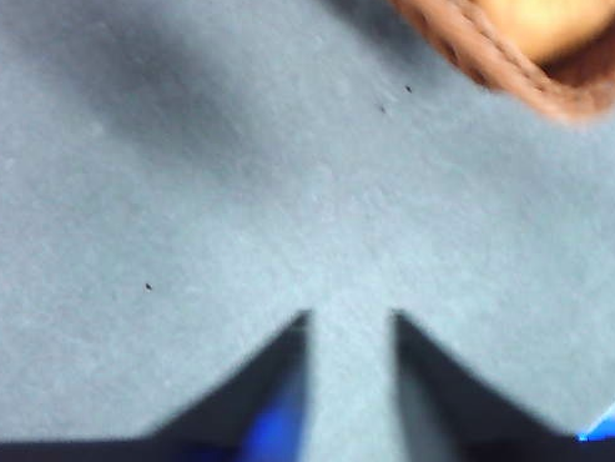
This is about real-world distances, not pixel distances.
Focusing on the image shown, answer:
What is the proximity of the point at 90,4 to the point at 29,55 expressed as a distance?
0.051 meters

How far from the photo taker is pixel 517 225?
37.8 centimetres

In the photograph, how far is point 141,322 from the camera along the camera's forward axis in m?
0.354

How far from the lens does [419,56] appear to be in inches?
15.36

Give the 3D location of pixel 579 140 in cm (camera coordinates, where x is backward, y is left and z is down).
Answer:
(-39.1, -19.4, -6.5)

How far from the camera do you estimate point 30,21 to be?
0.378 m

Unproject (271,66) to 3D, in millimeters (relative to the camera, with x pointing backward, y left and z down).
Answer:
(-383, 24, -111)

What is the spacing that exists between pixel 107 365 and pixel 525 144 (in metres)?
0.307

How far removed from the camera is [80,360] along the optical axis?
0.349 m

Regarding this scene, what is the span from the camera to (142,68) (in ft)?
1.237

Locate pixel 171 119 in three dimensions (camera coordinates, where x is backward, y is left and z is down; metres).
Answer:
(-0.373, 0.088, -0.072)

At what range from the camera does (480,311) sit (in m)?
0.368

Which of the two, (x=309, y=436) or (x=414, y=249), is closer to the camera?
(x=309, y=436)

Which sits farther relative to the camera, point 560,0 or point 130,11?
point 130,11

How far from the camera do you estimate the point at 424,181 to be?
1.239 feet

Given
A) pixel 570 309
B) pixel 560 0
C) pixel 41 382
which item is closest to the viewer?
pixel 560 0

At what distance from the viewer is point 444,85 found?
0.389 m

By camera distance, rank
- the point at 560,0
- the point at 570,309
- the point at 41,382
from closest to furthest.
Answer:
the point at 560,0 < the point at 41,382 < the point at 570,309

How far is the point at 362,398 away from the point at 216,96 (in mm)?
304

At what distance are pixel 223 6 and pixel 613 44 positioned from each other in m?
0.246

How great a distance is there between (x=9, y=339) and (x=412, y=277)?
244 mm

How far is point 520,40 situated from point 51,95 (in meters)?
0.288

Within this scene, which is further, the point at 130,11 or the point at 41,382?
the point at 130,11
